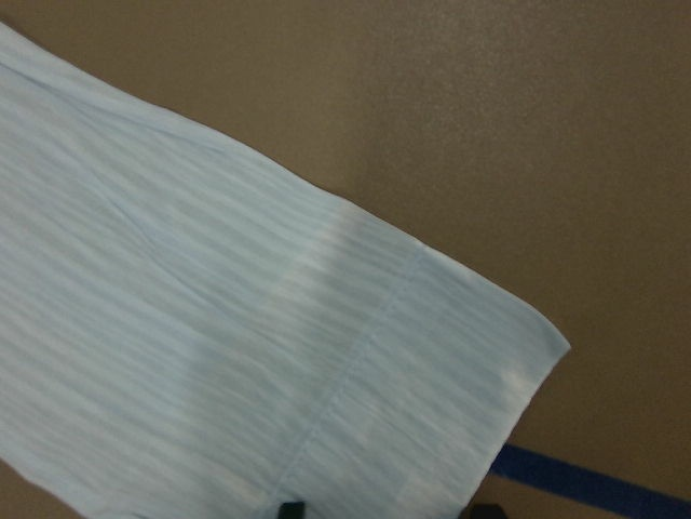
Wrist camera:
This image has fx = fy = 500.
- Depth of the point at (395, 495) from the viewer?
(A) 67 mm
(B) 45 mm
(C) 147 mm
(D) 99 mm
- (C)
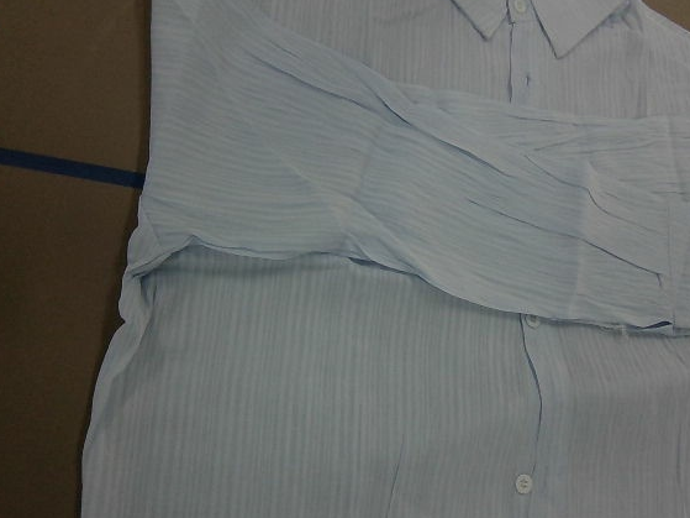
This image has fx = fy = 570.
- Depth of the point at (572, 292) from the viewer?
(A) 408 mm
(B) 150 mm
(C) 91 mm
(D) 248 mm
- (A)
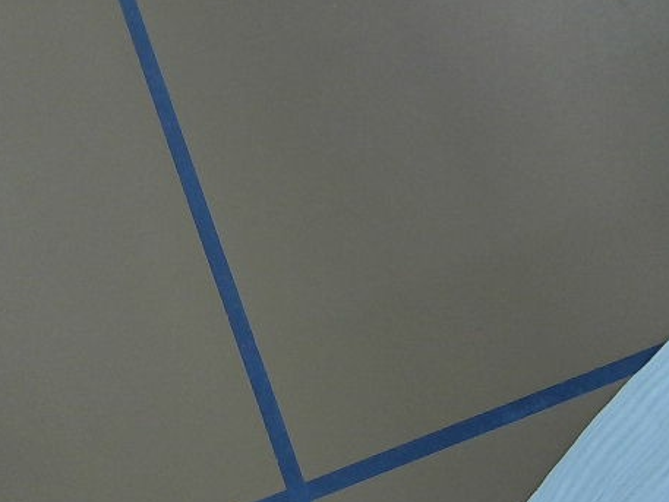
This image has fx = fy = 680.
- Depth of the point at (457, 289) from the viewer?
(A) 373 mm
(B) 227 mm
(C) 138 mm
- (A)
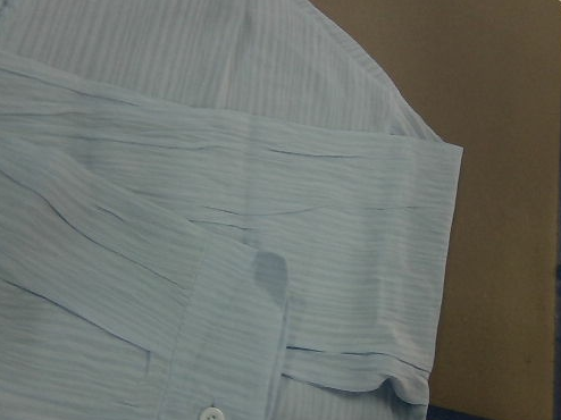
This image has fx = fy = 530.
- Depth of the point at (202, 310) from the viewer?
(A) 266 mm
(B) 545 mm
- (A)
